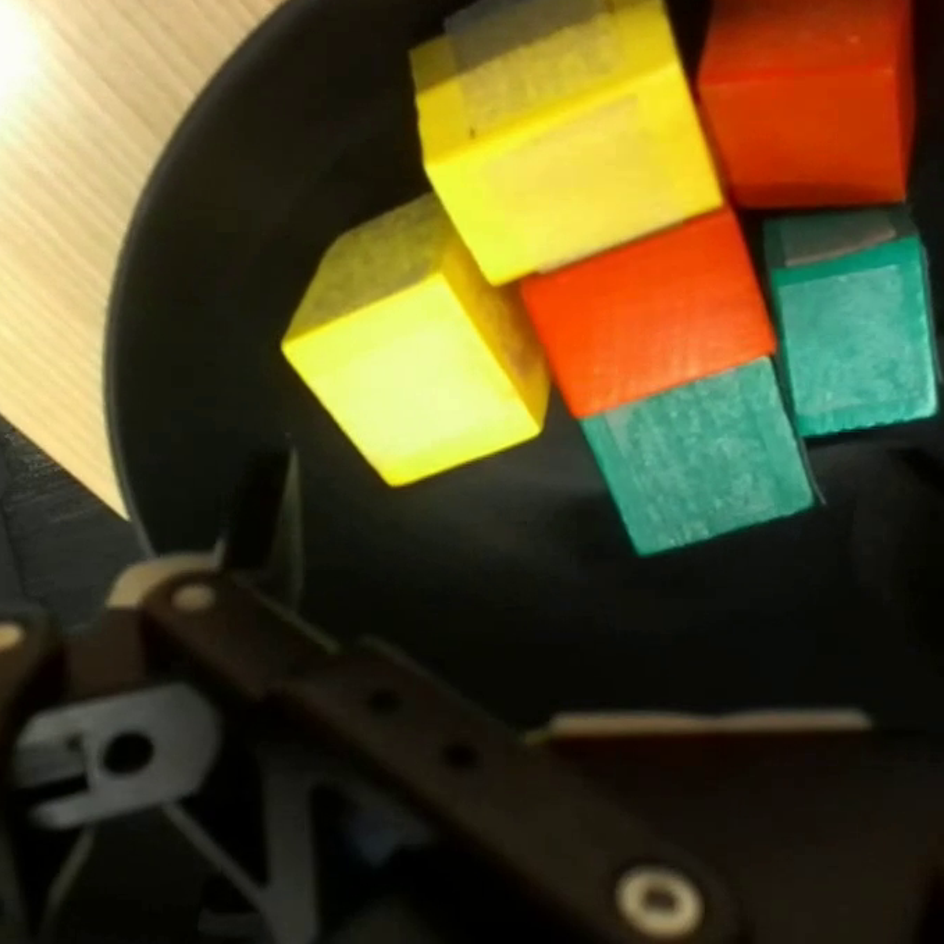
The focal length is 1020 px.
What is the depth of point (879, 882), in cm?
7.7
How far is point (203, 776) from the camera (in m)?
0.115
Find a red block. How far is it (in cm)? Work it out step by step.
Pixel: (647, 313)
Opposite edges: (545, 353), (755, 278)
Apparent size = √((755 - 545)² + (353 - 278)²) = 223 px
Real size ≈ 3.5 cm
Distance from the camera = focal length × real size / apparent size = 1020 × 3.5 / 223 = 16.0 cm
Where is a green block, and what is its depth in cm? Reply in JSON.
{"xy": [715, 473], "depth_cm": 18.1}
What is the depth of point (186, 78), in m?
0.205
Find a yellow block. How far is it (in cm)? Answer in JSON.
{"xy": [455, 403], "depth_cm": 16.8}
